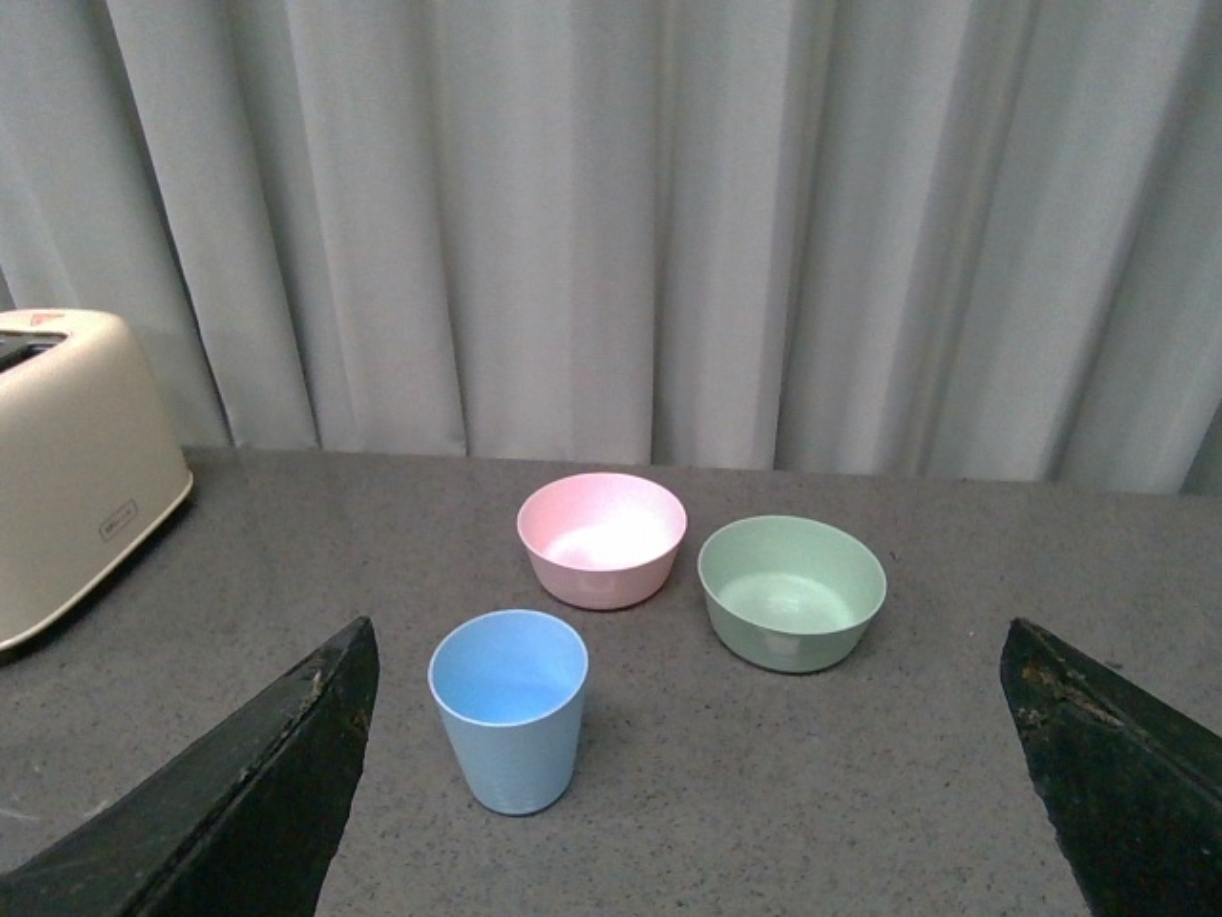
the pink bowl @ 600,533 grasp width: 0.112 meters
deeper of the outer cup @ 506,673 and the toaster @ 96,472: The toaster
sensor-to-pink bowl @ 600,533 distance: 0.587 meters
